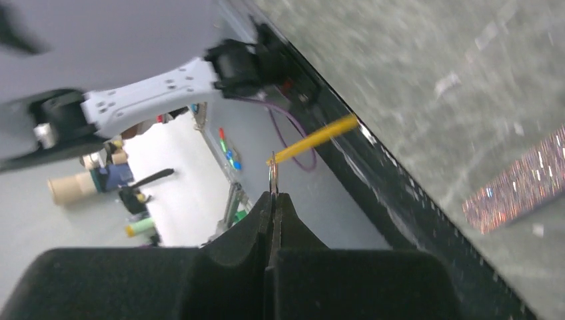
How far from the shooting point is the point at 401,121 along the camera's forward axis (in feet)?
1.269

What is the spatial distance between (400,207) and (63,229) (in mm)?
2961

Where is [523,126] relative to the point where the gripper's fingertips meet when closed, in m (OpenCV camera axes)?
(0.235, -0.050, 0.129)

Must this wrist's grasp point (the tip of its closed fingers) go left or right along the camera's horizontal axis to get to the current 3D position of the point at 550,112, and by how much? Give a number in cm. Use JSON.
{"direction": "right", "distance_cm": 24.4}

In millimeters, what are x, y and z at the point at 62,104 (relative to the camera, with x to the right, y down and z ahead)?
(-323, -78, 410)

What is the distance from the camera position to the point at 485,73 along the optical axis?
291mm

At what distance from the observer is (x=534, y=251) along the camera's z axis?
30.2 centimetres

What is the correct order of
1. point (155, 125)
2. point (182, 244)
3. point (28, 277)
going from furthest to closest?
point (155, 125) → point (182, 244) → point (28, 277)

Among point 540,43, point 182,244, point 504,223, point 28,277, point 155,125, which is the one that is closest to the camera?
point 28,277

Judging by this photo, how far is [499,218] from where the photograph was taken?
28.7cm

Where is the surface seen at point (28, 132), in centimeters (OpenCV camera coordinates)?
(-34.5, -3.5, 38.1)

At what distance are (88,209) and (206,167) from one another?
1.105 meters

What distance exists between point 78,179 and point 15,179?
2.155ft

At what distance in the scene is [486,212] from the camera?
295 millimetres

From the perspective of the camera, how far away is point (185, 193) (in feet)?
8.558

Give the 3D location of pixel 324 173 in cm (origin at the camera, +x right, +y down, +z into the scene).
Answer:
(6.9, 2.8, 54.7)

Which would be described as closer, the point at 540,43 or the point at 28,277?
the point at 28,277

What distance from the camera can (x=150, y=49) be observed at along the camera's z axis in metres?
0.688

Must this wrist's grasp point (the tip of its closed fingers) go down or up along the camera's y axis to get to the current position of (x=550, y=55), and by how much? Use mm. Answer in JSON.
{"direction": "up", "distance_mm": 109}

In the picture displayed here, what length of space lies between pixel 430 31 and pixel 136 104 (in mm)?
407

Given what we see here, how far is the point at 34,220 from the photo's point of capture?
244.8 cm

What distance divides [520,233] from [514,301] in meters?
0.090

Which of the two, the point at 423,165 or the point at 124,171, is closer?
the point at 423,165

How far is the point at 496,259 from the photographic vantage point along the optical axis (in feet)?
1.104

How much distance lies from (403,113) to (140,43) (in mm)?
606

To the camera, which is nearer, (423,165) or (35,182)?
(423,165)

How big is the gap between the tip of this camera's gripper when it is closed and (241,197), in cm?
80.0
